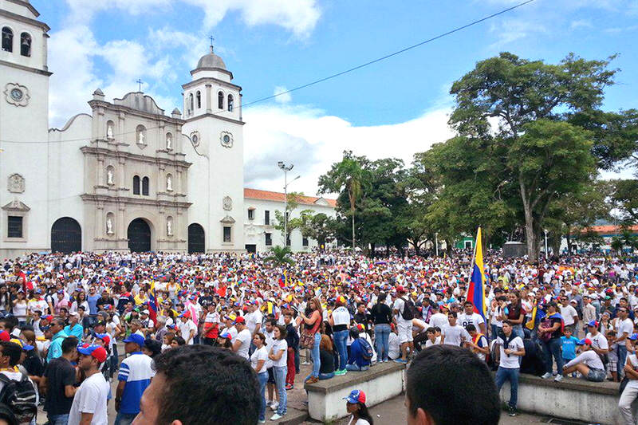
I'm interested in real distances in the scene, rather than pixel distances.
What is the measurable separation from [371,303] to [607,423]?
632cm

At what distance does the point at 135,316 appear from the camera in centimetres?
1026

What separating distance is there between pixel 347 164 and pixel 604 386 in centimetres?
3916

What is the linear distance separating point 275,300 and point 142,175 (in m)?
32.8

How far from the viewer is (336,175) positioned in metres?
46.5

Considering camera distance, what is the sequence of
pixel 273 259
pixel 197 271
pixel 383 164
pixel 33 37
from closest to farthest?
pixel 197 271 < pixel 273 259 < pixel 33 37 < pixel 383 164

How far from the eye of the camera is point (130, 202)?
4003cm

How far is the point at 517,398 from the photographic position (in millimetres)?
7656

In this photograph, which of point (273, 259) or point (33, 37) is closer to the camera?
point (273, 259)

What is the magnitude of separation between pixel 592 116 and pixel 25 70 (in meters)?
39.6

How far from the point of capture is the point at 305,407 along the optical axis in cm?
783

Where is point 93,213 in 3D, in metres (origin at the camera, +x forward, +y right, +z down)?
(37.28, -18.00, 0.06)

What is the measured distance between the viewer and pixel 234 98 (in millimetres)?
48219

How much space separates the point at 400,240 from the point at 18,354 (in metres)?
47.0

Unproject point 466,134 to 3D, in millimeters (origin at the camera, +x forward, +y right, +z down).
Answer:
(32406, 10219, -5428)

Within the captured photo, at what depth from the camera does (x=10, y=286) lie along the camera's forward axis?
1287 cm

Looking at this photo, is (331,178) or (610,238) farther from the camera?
(610,238)

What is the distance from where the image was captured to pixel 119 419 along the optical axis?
541cm

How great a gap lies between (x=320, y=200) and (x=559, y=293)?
55.7 metres

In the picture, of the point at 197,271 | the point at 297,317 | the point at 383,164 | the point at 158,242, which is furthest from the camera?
the point at 383,164

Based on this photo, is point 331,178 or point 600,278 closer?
point 600,278

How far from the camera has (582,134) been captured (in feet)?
95.1

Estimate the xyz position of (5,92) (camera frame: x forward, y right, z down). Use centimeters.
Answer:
(3272, -2200, -839)
